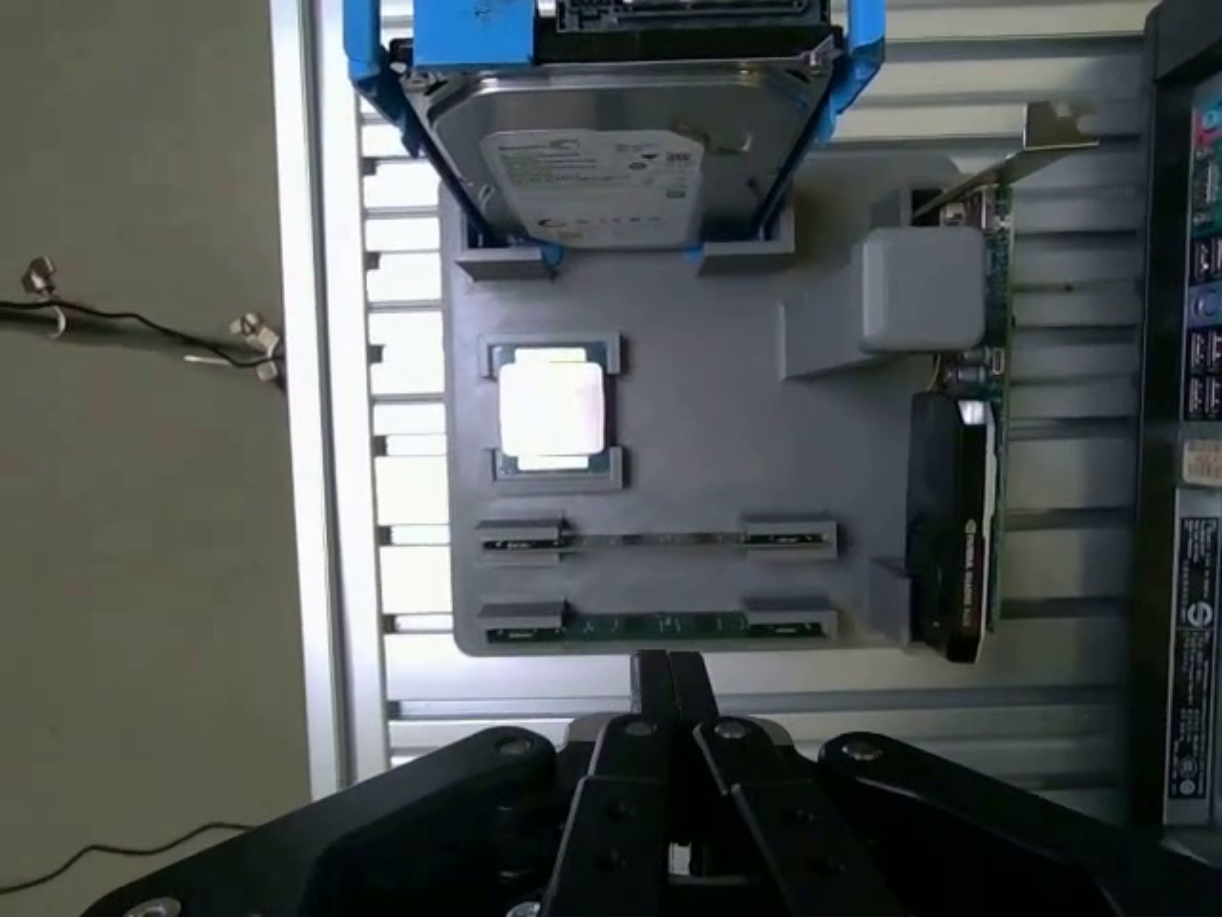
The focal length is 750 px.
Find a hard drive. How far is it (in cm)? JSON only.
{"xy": [623, 144], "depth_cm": 20.1}
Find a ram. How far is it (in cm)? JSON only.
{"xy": [661, 625], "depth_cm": 31.4}
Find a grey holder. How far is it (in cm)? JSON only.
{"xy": [707, 440], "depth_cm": 31.8}
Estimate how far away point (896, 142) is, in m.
0.320
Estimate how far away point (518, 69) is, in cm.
16.3
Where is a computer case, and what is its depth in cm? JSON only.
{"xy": [1192, 383], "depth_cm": 29.7}
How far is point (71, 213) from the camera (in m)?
1.114
